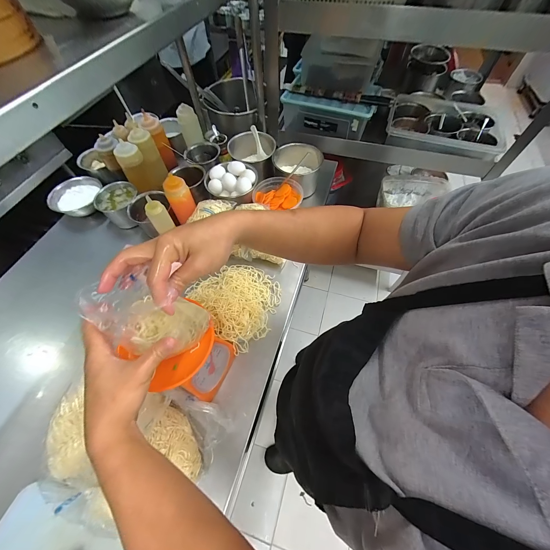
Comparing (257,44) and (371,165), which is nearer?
(257,44)

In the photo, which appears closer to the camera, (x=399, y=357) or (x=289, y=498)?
(x=399, y=357)

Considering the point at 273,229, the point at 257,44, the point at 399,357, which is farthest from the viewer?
the point at 257,44

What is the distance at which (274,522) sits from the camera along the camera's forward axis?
3.420 ft

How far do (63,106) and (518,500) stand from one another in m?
1.735

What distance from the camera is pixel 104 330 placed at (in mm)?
302

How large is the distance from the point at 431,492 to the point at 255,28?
0.924 metres

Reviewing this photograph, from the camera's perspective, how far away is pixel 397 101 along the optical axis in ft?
3.126

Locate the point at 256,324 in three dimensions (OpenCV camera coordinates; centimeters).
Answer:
(-4.2, 11.3, 55.6)

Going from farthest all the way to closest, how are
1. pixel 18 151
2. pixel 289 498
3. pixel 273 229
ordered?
pixel 18 151
pixel 289 498
pixel 273 229

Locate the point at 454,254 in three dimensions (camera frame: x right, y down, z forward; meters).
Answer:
(0.171, -0.019, 0.234)

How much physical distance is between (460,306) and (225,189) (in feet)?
2.147

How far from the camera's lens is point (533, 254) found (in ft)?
0.584

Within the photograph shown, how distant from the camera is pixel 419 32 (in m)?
0.656

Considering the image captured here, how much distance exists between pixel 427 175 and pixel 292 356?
1.161 m

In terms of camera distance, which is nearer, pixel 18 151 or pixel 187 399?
pixel 187 399

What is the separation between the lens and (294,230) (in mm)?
352

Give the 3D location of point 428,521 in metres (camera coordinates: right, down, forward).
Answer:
(0.099, 0.158, 0.157)

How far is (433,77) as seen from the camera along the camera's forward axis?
106.2 centimetres

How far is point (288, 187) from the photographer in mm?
733

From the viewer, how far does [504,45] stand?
578 mm

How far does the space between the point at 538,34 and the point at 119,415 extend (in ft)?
3.531

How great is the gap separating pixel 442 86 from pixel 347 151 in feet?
2.204
